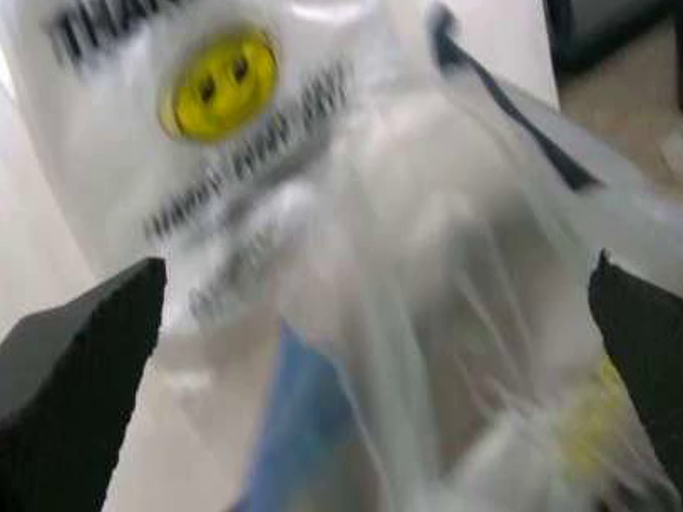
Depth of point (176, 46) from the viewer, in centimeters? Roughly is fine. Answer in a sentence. The depth of point (176, 46) is 48 cm.
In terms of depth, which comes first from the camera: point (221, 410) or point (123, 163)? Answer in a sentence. Checking point (221, 410) against point (123, 163), the one with less depth is point (123, 163).
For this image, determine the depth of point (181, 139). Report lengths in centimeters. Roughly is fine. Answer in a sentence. From where the picture was taken, point (181, 139) is about 50 cm away.
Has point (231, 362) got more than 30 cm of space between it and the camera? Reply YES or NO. YES.
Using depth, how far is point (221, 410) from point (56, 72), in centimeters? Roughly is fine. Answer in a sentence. The real-world distance between point (221, 410) and point (56, 72) is approximately 31 cm.
